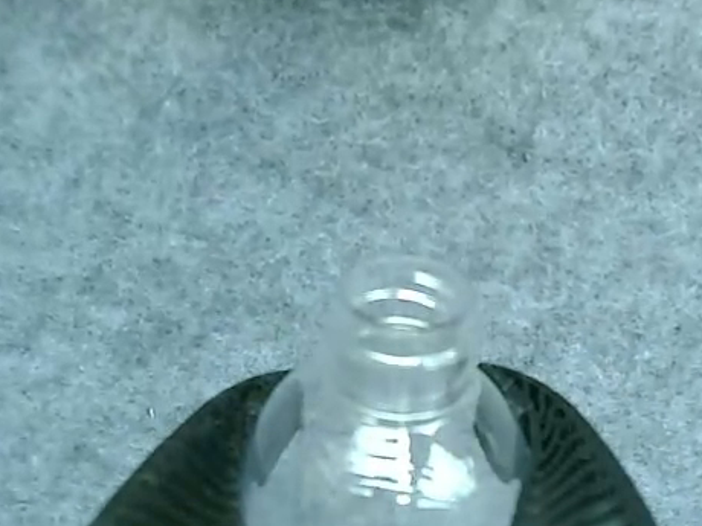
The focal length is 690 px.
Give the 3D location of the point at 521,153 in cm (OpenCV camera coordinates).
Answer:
(4.1, -2.7, 16.3)

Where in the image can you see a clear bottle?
(399, 346)

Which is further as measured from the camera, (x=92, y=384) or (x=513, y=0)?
(x=92, y=384)

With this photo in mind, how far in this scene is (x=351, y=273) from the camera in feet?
0.56

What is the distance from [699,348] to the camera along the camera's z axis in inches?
6.83

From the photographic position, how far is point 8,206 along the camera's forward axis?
0.17 metres

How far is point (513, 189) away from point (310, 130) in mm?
51

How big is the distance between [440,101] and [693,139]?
0.06 m

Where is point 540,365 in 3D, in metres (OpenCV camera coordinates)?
(0.049, 0.027, 0.176)

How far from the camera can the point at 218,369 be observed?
17.8 cm

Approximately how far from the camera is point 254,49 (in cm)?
15.9

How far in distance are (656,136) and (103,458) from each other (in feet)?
0.53

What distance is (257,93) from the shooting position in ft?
0.53

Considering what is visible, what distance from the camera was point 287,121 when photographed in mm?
163

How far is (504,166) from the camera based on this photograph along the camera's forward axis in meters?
0.16

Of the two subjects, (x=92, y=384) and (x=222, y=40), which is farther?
(x=92, y=384)

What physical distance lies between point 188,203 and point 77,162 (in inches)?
1.05
